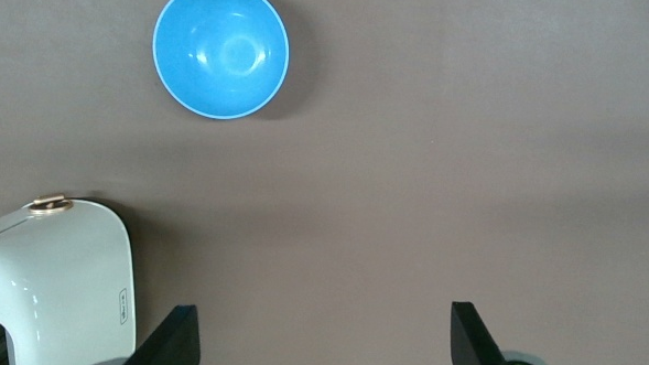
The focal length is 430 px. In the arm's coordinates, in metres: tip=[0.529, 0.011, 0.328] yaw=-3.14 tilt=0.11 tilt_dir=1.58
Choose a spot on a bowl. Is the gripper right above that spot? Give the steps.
Bowl: at (219, 41)
Where the gripper would land: (344, 147)
Gap right in the picture ≈ -0.134 m
Gap up in the picture ≈ 0.122 m
Picture right, in the arm's axes = (cos(yaw), sin(yaw)) = (cos(-3.14), sin(-3.14)) = (-1.000, -0.002)
Picture up, in the arm's axes = (-sin(yaw), cos(yaw)) = (0.002, -1.000)
Move = gap right × picture right + gap up × picture up = -0.134 × (-1.000, -0.002) + 0.122 × (0.002, -1.000) = (0.134, -0.122) m
New position = tip + move = (0.529, 0.011) + (0.134, -0.122) = (0.663, -0.111) m
Length of the move = √(0.134² + (-0.122)²) = 0.181 m
Lined up (within 0.02 m)? 0.181 ≥ 0.02, so no
